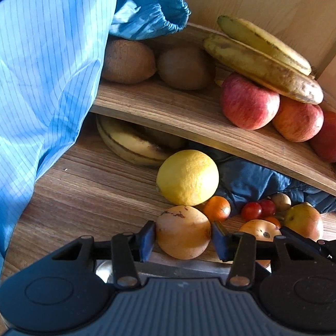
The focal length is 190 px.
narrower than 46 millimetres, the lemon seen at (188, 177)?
No
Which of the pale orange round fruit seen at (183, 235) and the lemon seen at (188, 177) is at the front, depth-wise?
pale orange round fruit
